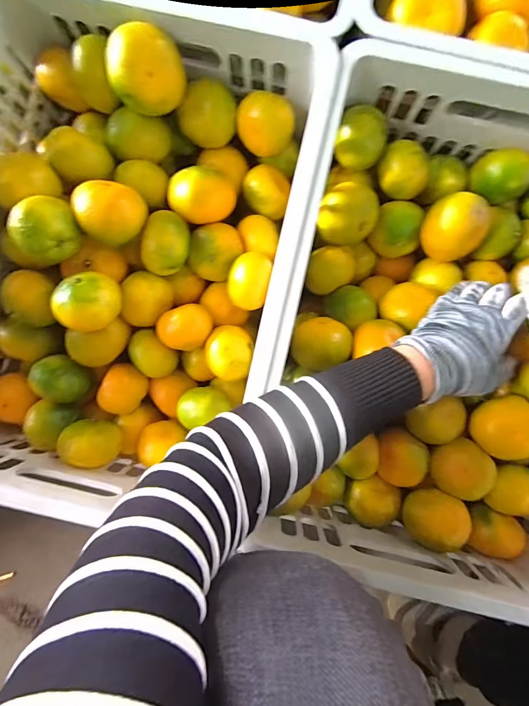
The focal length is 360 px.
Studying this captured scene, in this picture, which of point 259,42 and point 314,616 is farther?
point 259,42

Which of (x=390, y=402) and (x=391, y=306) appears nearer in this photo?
(x=390, y=402)

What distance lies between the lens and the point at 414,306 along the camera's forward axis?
39.8 cm

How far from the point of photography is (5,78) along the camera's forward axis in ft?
1.256

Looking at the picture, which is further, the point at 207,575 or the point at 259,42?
the point at 259,42

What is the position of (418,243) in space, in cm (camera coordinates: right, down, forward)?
(18.3, -13.0, 42.4)

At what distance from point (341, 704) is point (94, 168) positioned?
48.0cm

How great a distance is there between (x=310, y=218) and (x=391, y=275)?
7.53 inches

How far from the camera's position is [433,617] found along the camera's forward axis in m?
0.522

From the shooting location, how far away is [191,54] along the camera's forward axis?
1.209ft

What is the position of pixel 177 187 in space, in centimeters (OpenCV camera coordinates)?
(-9.5, -18.0, 38.8)

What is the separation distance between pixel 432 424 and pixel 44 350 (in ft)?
1.515

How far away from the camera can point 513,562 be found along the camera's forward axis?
39.6 cm

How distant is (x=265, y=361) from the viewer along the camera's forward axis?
32.2cm

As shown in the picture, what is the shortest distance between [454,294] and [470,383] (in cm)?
10.8

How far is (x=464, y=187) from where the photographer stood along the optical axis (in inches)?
17.06

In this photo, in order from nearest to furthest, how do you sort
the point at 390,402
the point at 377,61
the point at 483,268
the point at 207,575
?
the point at 207,575, the point at 390,402, the point at 377,61, the point at 483,268

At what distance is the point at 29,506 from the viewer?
0.345 m

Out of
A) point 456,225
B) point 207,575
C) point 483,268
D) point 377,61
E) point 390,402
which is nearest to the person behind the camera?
point 207,575

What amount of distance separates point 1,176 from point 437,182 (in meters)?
0.469

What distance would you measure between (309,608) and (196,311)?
1.011 ft

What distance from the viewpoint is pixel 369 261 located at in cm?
46.1

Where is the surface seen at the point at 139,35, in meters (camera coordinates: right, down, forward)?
(-0.117, -0.297, 0.333)
